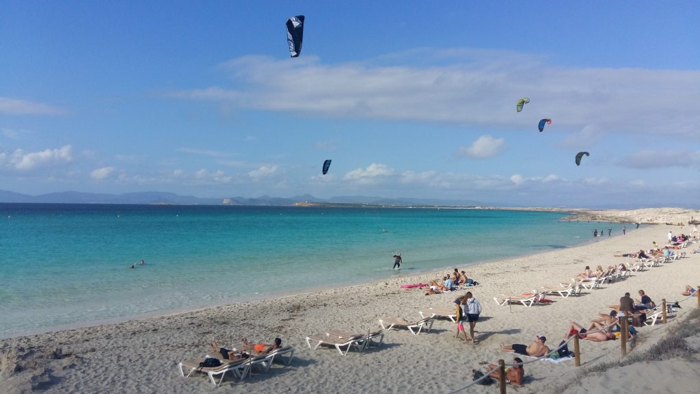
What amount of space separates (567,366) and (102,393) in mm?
7606

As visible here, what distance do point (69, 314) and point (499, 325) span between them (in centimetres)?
1180

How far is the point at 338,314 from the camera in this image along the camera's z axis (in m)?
13.1

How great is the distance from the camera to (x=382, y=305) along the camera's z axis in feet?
46.7

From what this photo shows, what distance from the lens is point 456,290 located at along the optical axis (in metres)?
16.5

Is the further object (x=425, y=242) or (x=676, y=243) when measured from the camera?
(x=425, y=242)

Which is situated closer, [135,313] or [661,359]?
[661,359]

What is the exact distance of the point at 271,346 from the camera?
354 inches

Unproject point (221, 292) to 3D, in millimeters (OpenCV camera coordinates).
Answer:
(-4640, 3453, 17234)

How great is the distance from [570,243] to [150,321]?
35592 mm

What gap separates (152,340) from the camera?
34.7 ft

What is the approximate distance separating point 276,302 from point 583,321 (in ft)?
28.7

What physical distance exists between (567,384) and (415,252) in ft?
80.9

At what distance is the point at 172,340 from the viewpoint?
1052 centimetres

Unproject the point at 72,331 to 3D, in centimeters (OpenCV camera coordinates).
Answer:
(-674, 326, 1155)

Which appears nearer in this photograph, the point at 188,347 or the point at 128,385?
the point at 128,385

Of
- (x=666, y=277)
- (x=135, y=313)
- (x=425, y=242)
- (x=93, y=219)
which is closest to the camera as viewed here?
(x=135, y=313)

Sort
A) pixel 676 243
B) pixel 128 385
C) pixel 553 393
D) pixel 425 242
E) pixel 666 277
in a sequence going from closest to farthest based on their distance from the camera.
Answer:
pixel 553 393 < pixel 128 385 < pixel 666 277 < pixel 676 243 < pixel 425 242

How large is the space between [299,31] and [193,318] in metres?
7.98

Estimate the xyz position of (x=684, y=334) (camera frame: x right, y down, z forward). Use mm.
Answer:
(5794, 2385, 8242)

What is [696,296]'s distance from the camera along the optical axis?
43.2 feet

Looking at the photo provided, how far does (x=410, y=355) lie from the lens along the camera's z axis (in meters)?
9.23

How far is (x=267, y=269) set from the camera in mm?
22672
